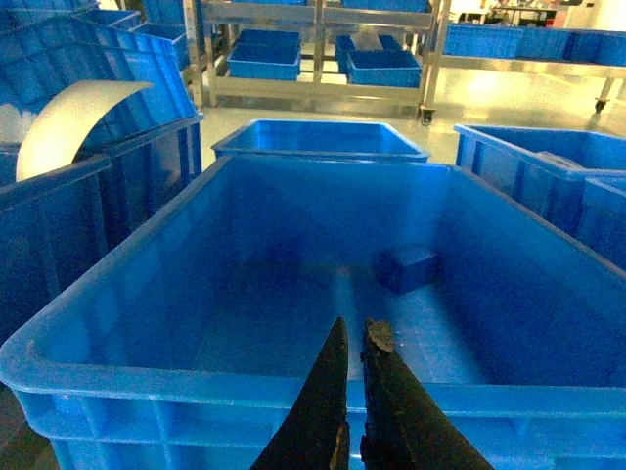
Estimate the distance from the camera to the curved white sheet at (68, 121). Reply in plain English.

The curved white sheet at (68, 121) appears at a camera distance of 46.0 cm.

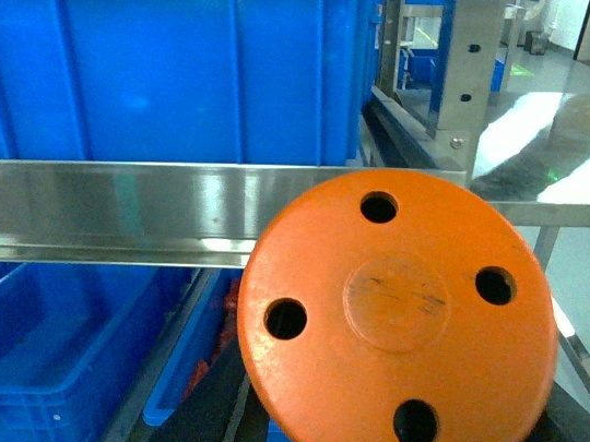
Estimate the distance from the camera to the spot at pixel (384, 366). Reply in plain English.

The spot at pixel (384, 366) appears at a camera distance of 6.4 cm.

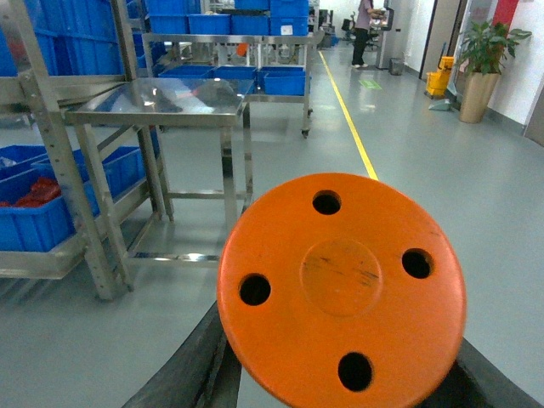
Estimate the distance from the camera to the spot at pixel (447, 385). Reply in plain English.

The spot at pixel (447, 385) appears at a camera distance of 7.0 cm.

